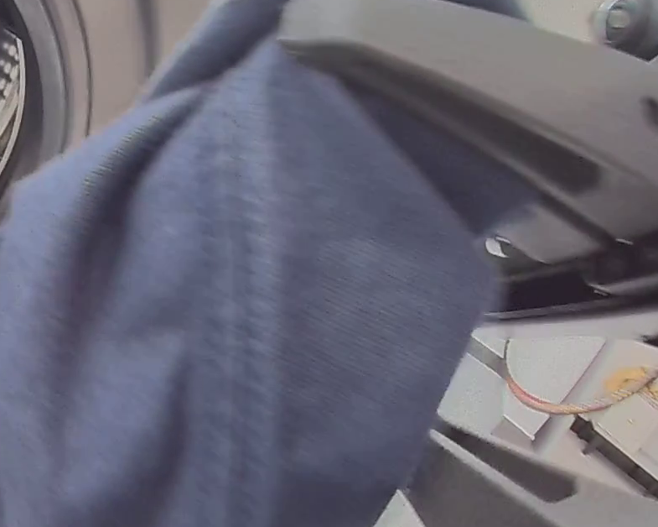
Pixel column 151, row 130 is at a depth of 6.7 cm.
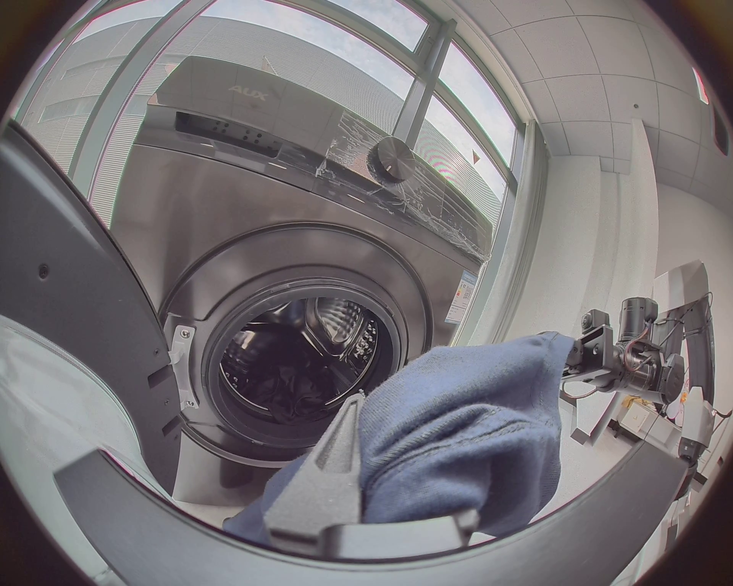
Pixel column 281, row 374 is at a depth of 41.3 cm.
